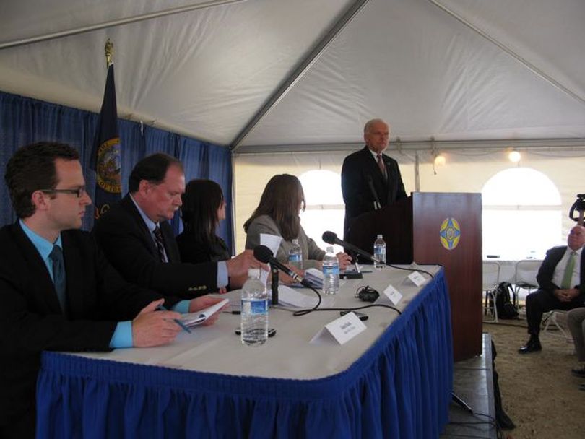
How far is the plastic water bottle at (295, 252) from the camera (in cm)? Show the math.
Edges: (297, 238), (297, 269)
True span parallel to the image plane ≈ 15.2 cm
Apparent span = 269 - 238 = 31 px
Focal length ≈ 510 px
Distance from the camera = focal length · true span / apparent span = 510 · 15.2 / 31 = 250.1 cm
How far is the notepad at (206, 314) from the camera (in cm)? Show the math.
Edges: (178, 321), (228, 302)
True span parallel to the image plane ≈ 13.8 cm
Apparent span = √((228 - 178)² + (321 - 302)²) = 53 px
Distance from the camera = focal length · true span / apparent span = 510 · 13.8 / 53 = 132.8 cm
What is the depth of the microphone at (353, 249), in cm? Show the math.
Edges: (322, 234), (385, 262)
True span parallel to the image plane ≈ 29.6 cm
Apparent span = √((385 - 322)² + (262 - 234)²) = 69 px
Distance from the camera = focal length · true span / apparent span = 510 · 29.6 / 69 = 218.8 cm
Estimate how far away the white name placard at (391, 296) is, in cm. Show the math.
Edges: (385, 288), (400, 302)
True span parallel to the image plane ≈ 6.7 cm
Apparent span = √((400 - 385)² + (302 - 288)²) = 21 px
Distance from the camera = focal length · true span / apparent span = 510 · 6.7 / 21 = 162.7 cm
